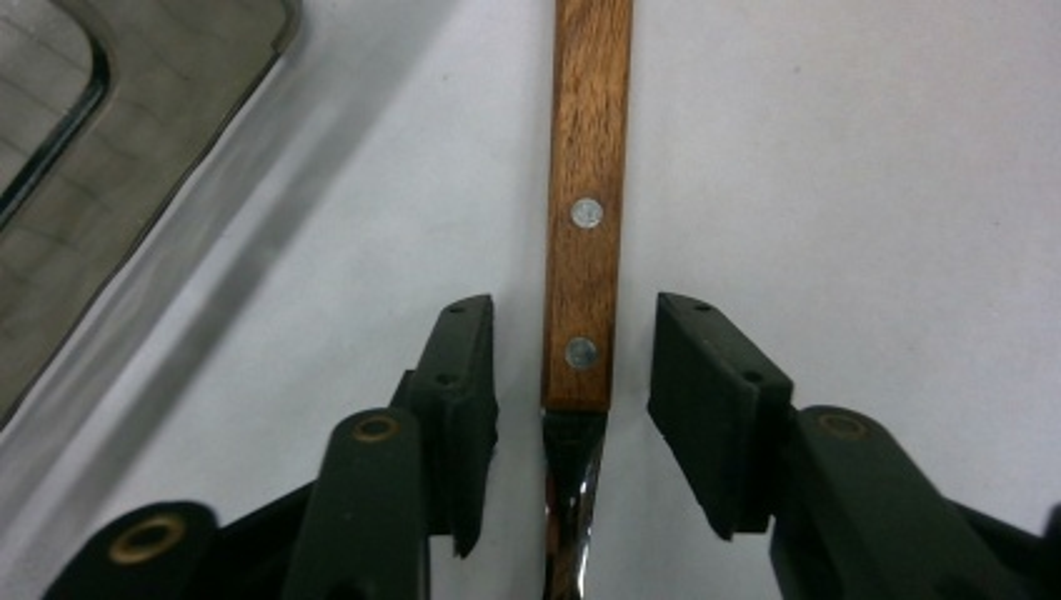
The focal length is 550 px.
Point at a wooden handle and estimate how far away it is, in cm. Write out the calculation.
Position in the image: (591, 68)
Endpoints: (548, 203), (618, 206)
Span in pixels = √((618 − 548)² + (206 − 203)²) = 70 px
True span ≈ 1.4 cm
Distance = focal length × true span / span in pixels = 550 × 1.4 / 70 = 11.0 cm
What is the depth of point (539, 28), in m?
0.12
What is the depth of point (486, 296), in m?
0.11
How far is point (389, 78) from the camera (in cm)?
11.7
